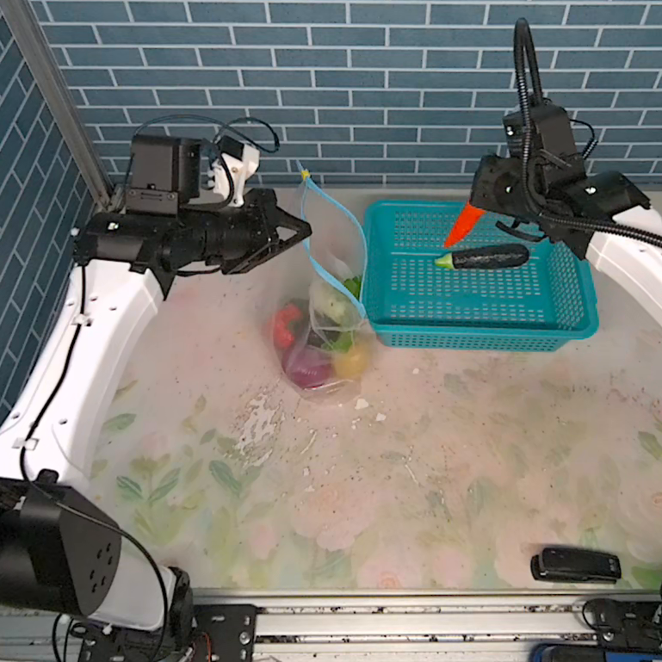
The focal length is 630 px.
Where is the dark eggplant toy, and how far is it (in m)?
(463, 261), 1.084 m
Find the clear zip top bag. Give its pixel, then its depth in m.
(331, 346), 0.838 m
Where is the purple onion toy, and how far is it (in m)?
(308, 367), 0.918 m
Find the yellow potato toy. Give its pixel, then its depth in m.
(355, 359), 0.912 m
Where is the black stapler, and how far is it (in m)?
(556, 564), 0.773 m
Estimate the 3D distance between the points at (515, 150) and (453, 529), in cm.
51.0
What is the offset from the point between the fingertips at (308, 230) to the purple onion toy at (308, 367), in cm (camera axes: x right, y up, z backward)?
-1.8, -19.5, -15.4
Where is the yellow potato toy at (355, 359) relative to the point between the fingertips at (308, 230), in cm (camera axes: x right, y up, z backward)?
5.0, -18.2, -14.8
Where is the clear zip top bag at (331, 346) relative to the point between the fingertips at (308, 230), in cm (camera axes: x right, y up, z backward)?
2.1, -15.2, -7.4
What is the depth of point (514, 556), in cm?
81.8
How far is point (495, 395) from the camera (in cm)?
96.1
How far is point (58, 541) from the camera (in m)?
0.403
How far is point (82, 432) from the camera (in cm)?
45.0
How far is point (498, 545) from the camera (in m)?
0.825
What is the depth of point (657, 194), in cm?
124.6
